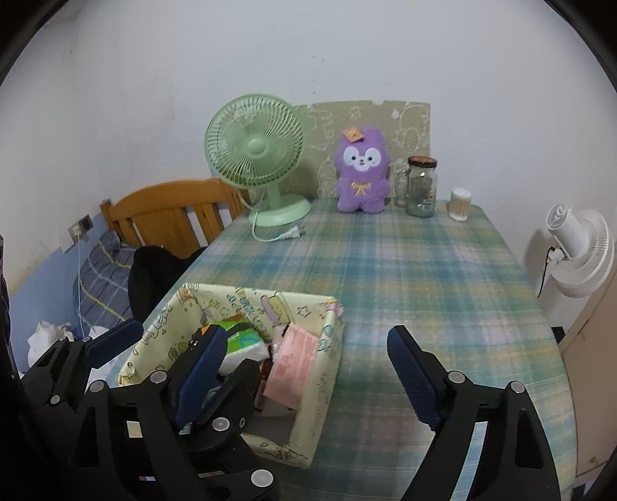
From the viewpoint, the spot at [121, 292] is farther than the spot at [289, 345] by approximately 515 mm.
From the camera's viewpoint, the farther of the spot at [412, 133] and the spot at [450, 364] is the spot at [412, 133].
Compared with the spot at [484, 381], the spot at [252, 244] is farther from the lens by 325 mm.
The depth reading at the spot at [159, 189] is 769 mm.
